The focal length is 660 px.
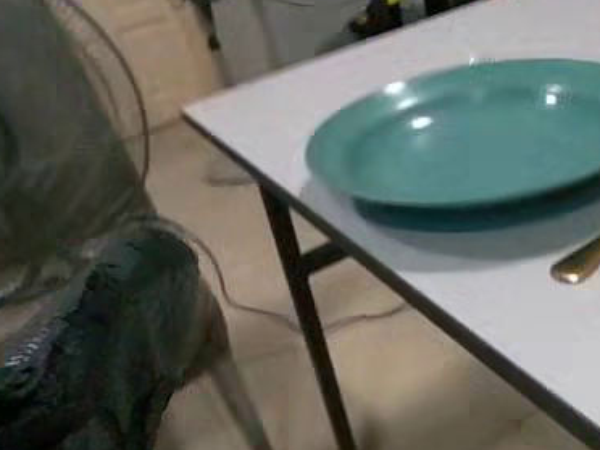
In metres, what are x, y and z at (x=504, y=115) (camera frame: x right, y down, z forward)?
(0.148, -0.079, 0.463)

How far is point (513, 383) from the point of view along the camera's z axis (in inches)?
10.86

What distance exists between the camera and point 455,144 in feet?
1.466

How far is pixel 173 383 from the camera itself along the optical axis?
0.085 meters

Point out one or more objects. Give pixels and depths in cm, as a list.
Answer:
- plate [487, 131]: 44.9 cm

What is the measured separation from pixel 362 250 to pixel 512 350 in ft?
0.414

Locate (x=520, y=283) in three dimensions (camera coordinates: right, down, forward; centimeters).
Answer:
(10.8, 2.9, 31.3)

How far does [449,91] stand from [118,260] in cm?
44.5

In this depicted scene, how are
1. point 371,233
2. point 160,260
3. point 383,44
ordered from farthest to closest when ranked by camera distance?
point 383,44 > point 371,233 > point 160,260

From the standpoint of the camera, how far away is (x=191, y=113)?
0.740m

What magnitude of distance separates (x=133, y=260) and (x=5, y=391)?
0.087 ft

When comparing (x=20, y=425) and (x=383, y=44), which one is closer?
(x=20, y=425)

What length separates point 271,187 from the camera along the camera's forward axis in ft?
1.659

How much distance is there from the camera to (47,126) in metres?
0.864

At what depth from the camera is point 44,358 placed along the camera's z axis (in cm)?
6.7

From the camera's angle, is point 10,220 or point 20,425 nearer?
point 20,425

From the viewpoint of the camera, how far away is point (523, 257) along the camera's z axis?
32.8cm

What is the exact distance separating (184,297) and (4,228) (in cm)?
90.2
